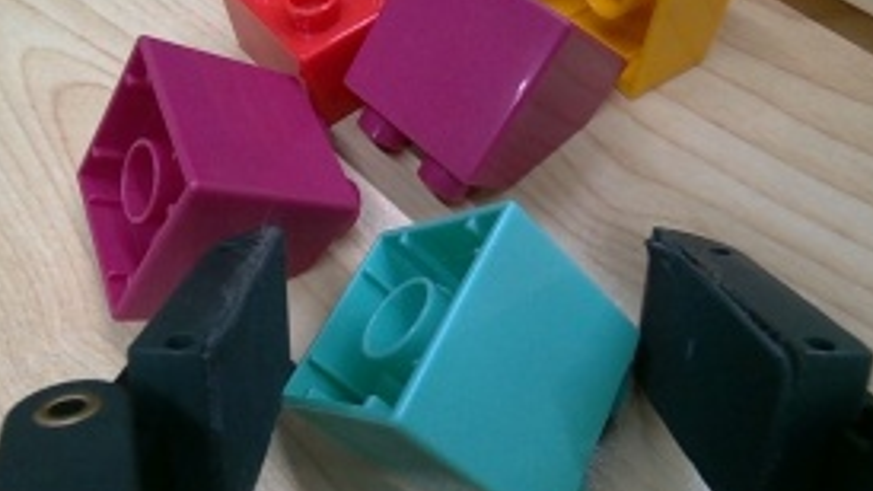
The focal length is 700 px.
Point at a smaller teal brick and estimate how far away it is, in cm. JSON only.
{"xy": [460, 377], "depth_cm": 7.8}
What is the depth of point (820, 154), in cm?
12.4
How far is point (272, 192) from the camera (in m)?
0.098
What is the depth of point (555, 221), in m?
0.120
